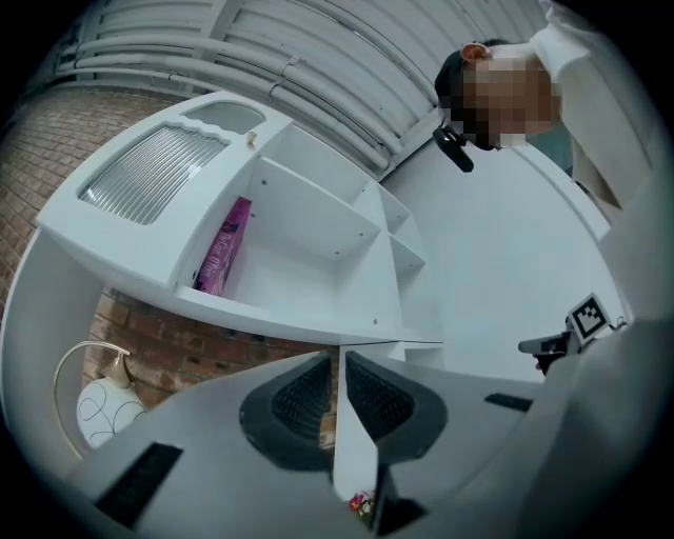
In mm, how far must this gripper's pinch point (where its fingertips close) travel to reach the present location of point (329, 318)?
437

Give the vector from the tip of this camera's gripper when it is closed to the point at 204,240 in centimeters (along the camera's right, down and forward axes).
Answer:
(-21.0, -10.0, 9.1)

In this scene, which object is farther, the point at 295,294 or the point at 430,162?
the point at 430,162

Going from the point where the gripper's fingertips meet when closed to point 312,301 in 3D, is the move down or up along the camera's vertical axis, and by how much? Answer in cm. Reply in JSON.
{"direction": "down", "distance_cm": 5.0}

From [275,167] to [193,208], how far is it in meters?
0.226

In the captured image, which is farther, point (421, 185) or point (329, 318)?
point (421, 185)

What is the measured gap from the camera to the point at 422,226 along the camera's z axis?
928 mm

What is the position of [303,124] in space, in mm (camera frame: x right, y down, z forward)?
(-234, -1050, 889)

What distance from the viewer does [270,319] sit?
0.193 m

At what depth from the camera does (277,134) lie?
0.348 meters

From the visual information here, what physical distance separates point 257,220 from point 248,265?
14.6 centimetres

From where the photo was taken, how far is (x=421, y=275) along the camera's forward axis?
621 millimetres

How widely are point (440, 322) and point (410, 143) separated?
1434 mm

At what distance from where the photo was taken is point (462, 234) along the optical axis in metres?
0.693

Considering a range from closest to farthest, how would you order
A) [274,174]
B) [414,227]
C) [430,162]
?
[274,174], [414,227], [430,162]

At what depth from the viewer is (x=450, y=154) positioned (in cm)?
16.1

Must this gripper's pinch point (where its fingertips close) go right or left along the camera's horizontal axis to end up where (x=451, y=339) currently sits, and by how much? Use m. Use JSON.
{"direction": "right", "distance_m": 0.509}

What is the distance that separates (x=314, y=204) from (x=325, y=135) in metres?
0.994

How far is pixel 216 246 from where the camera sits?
24.7 cm

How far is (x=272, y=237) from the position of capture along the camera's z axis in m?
0.514

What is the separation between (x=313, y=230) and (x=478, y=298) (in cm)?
74.1

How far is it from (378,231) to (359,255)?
0.104 meters

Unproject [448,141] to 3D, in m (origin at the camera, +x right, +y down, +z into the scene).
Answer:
(0.149, -0.173, 0.151)

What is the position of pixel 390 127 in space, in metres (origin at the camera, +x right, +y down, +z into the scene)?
(0.502, -1.340, 1.146)

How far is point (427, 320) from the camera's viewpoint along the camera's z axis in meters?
0.541

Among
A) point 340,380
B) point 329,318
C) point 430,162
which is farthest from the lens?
point 430,162
